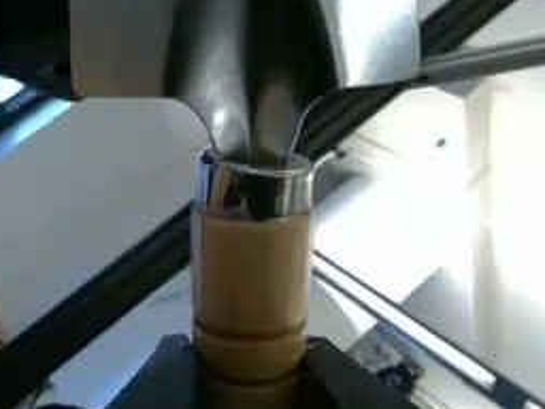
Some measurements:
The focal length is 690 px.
Between the surface at x=145, y=145 and the surface at x=294, y=90, the one lying at greater depth is the surface at x=145, y=145.
The range from the camera to the surface at x=47, y=243 is 3.5m.
The surface at x=531, y=282 and the surface at x=126, y=82 differ in depth, and the closer of them is the surface at x=126, y=82.
Seen from the camera, the surface at x=488, y=201 lies at a depth of 3.1m.
From the lens, the surface at x=473, y=190 is about 3.1m away.
The distance from the surface at x=126, y=82 to the surface at x=47, y=243 is 3.6m.
